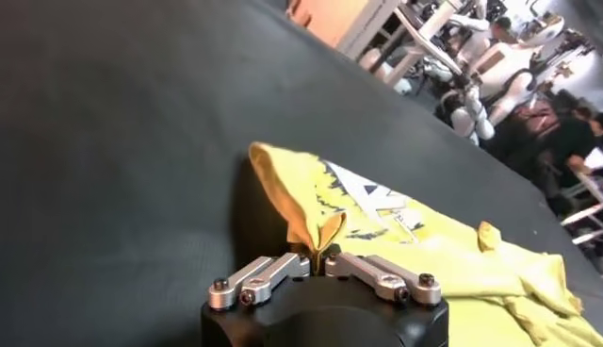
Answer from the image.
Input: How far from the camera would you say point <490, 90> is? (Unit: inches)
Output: 77.6 inches
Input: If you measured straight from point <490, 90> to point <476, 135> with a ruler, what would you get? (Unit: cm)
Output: 28.9 centimeters
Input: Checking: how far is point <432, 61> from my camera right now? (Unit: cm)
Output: 226.6 centimeters
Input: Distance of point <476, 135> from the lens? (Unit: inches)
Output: 79.6 inches
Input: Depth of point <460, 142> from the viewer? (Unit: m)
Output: 0.720 meters
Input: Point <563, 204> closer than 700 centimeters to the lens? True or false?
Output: true
